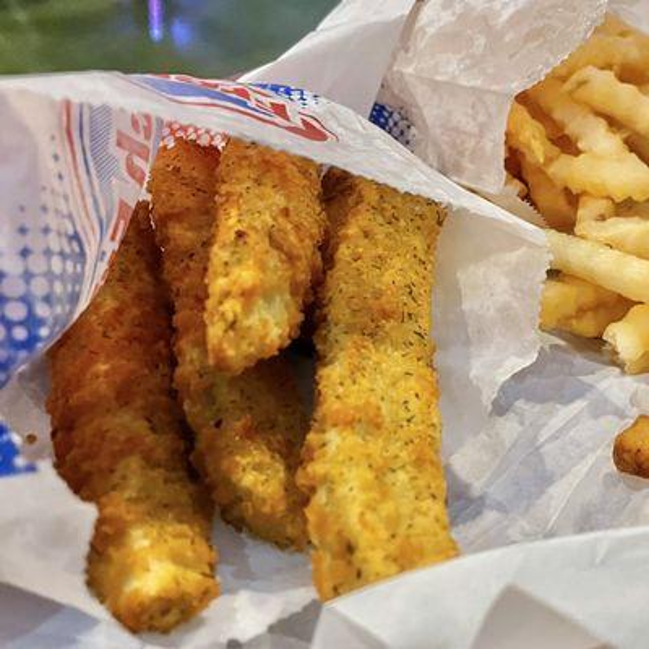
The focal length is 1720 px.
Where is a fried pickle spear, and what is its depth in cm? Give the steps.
Location: (132, 446)
Edges: (138, 206), (154, 628)
Span in pixels = sqrt((154 - 138)^2 + (628 - 206)^2) = 422 px
Real span ≈ 8.9 cm
Distance from the camera = focal length * real span / span in pixels = 1720 * 8.9 / 422 = 36.3 cm
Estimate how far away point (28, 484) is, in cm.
33.9
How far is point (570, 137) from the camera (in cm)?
46.6
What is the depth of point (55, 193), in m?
0.385
